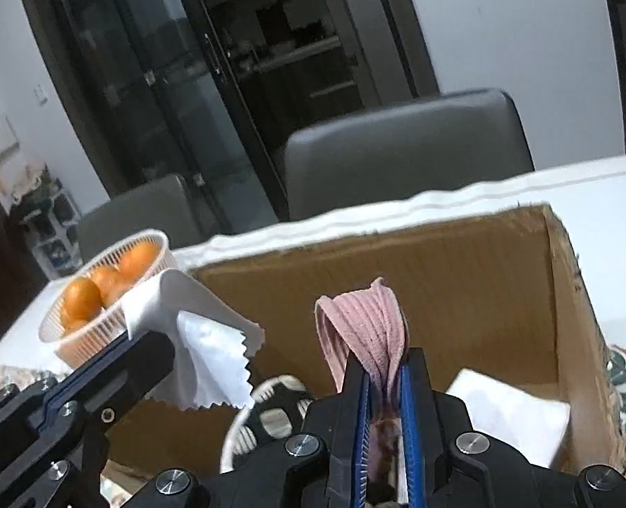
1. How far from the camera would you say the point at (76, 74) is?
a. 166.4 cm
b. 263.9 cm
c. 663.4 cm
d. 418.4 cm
a
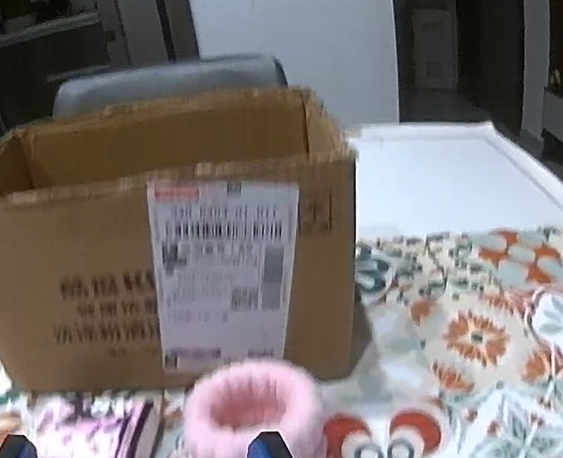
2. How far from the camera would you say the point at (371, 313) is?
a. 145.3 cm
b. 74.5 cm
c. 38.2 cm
c
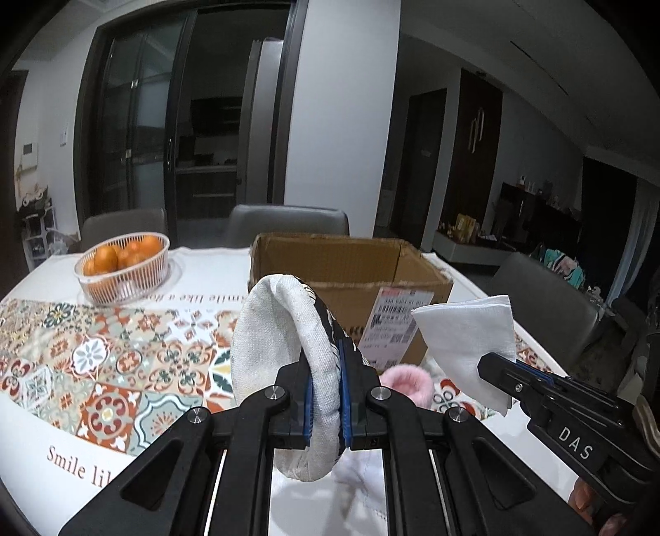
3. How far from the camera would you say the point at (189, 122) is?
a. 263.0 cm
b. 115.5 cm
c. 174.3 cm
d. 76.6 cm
a
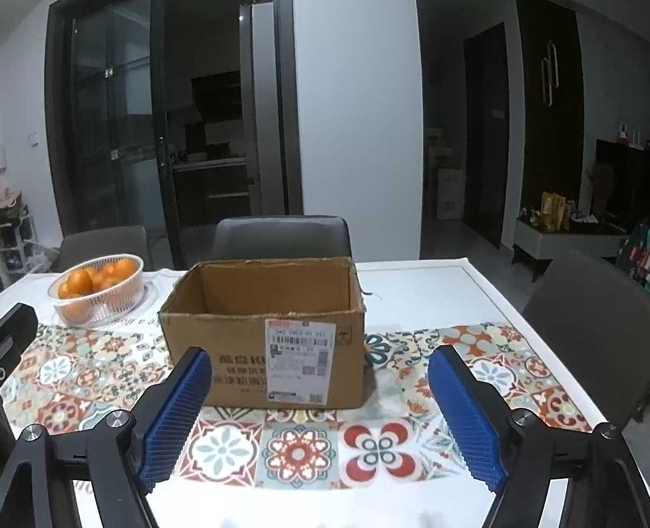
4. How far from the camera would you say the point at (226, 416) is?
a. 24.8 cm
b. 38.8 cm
b
